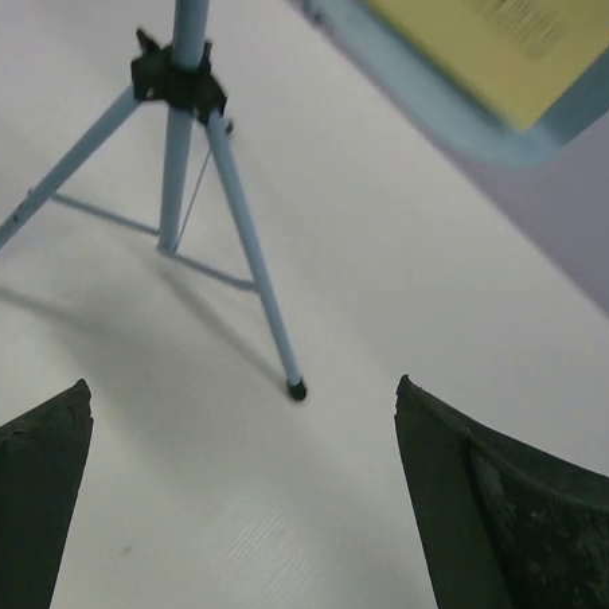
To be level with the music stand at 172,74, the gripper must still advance 250 millimetres.
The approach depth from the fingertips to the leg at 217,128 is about 243 millimetres.
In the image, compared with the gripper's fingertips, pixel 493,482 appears lower.
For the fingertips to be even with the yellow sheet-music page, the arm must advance 42 millimetres.
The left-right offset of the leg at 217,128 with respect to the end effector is 23 millimetres left.
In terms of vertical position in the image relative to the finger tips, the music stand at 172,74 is further up.
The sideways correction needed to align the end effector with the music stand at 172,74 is 49 millimetres left.
